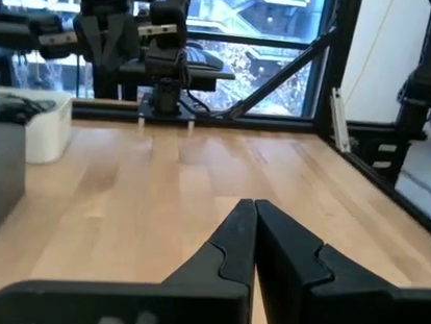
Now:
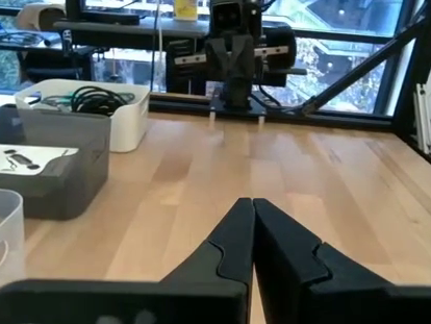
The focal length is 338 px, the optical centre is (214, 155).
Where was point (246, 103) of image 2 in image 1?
[175, 108]
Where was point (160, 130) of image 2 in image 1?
[85, 139]
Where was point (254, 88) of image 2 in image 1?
[183, 92]
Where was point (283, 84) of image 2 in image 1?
[214, 88]
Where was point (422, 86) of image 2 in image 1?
[337, 90]
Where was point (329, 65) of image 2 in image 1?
[260, 69]
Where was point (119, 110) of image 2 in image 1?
[36, 119]
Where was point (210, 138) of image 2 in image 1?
[139, 144]
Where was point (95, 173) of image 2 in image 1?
[8, 188]
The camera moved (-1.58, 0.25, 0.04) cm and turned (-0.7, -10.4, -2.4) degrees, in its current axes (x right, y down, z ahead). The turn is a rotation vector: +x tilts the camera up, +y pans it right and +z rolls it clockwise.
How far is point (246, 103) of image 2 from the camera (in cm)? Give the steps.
Same point in image 1: (175, 108)
Lens distortion: small
With the camera's turn undone = (175, 108) rotated by (0.7, 10.4, 2.4) degrees = (239, 104)
Parallax in x = 239 - 246 = -7 px, too small to triangulate
Depth ≈ 74.1 cm
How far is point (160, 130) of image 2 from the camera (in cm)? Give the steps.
Same point in image 1: (85, 139)
Lens distortion: small
With the camera's turn undone = (85, 139) rotated by (0.7, 10.4, 2.4) degrees = (152, 132)
Parallax in x = 152 - 160 = -8 px, too small to triangulate
Depth ≈ 64.9 cm
